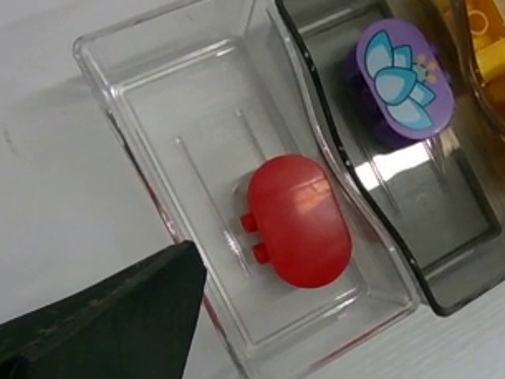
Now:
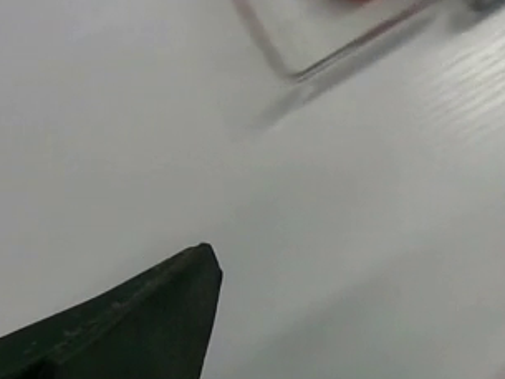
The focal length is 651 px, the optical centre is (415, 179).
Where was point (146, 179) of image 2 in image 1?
out of view
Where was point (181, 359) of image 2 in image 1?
on the gripper
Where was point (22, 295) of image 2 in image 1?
out of view
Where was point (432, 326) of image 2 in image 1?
out of view
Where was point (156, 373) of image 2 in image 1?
on the gripper
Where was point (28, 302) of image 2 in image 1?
out of view
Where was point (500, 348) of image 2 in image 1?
out of view
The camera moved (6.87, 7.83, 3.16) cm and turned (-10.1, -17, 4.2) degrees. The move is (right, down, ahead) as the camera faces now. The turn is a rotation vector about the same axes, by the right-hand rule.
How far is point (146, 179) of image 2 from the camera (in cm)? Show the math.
Same point in image 1: out of view, so can't triangulate
Depth by eye ≈ 30.8 cm
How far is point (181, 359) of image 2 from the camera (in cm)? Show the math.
Same point in image 1: it moves with the camera, so can't triangulate
Depth by eye ≈ 12.7 cm
